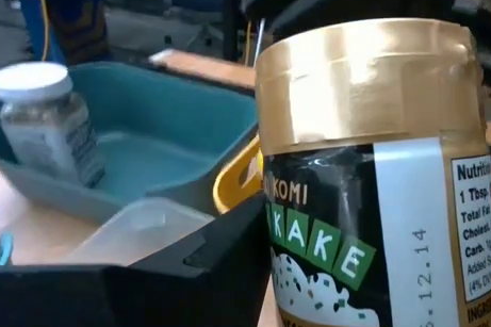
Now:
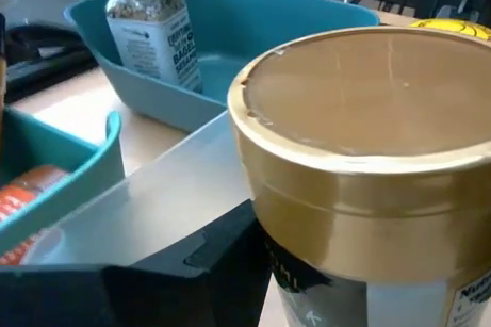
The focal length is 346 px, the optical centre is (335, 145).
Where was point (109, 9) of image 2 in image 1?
[3, 117]
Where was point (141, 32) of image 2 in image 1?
[37, 135]
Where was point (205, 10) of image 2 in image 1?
[107, 95]
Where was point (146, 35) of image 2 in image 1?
[42, 137]
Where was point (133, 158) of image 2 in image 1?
[28, 248]
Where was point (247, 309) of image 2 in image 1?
on the gripper
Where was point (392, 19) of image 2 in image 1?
hidden
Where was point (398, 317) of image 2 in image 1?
out of view
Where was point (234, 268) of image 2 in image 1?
on the gripper
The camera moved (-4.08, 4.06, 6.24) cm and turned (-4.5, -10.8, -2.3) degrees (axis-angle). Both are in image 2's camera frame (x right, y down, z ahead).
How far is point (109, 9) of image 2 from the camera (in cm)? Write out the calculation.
Same point in image 1: (3, 117)
Lens distortion: small
Corrected for the turn = (3, 117) rotated by (4.5, 10.8, 2.3) degrees = (109, 85)
Shift in y = 85 - 9 = 76 px
Pixels from centre = 85 - 145 = -60 px
Depth = (focal length · move down - pixels from centre · move ahead) / shift = (346 · 4.06 - (-60) · 6.24) / 76 = (1404.76 - (-374.4)) / 76 = 1779.16 / 76 = 23.4 cm
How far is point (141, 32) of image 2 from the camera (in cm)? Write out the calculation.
Same point in image 1: (37, 135)
Lens distortion: small
Corrected for the turn = (37, 135) rotated by (4.5, 10.8, 2.3) degrees = (135, 101)
Shift in y = 101 - 32 = 69 px
Pixels from centre = 101 - 145 = -44 px
Depth = (focal length · move down - pixels from centre · move ahead) / shift = (346 · 4.06 - (-44) · 6.24) / 69 = (1404.76 - (-274.56)) / 69 = 1679.32 / 69 = 24.3 cm
